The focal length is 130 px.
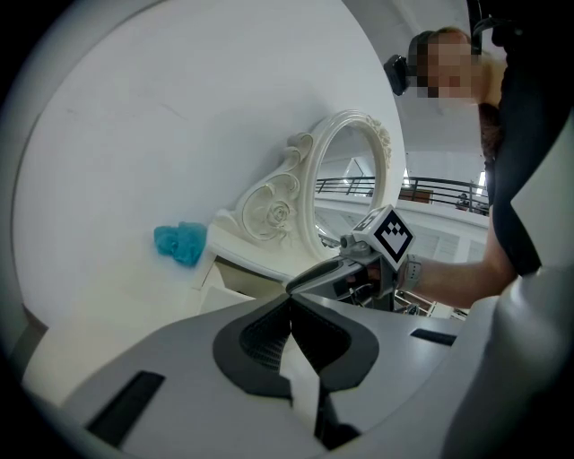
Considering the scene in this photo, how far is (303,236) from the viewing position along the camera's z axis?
397 mm

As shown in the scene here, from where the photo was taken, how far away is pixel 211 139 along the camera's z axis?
0.820 feet

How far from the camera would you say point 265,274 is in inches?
7.89

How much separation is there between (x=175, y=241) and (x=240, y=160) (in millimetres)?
231

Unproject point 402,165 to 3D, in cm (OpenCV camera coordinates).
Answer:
(94.0, -52.5, 86.7)

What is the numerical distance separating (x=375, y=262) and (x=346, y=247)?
65mm

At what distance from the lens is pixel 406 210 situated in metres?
2.376

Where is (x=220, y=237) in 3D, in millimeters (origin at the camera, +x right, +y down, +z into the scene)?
(-118, 15, 219)

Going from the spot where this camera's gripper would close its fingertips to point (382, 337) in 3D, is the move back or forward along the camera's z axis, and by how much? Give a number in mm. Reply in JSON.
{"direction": "back", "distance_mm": 68}

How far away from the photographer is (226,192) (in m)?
0.298

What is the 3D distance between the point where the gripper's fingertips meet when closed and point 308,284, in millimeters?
69

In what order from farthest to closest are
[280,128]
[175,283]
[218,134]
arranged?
[280,128] → [218,134] → [175,283]

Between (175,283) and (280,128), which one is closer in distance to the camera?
(175,283)

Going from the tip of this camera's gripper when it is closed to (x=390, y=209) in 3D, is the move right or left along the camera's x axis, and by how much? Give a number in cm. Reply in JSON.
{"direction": "right", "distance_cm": 12.9}

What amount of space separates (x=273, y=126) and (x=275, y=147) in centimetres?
6.0

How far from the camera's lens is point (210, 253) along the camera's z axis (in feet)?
0.609

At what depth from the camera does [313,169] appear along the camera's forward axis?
348mm

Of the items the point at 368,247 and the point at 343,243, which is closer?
the point at 368,247

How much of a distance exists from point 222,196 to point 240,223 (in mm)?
80

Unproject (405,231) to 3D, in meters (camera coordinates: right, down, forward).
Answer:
(0.159, 0.004, 0.150)

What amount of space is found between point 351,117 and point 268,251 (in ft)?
1.767

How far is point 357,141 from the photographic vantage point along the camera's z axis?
19.77 inches

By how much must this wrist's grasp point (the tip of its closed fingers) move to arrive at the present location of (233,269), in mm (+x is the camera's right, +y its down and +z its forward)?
(-100, 15, 103)

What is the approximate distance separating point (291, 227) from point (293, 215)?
0.033 meters

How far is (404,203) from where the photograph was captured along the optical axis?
2.430 m

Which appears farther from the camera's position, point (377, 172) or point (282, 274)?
point (377, 172)

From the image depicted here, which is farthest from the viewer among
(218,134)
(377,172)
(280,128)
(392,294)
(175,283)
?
(377,172)
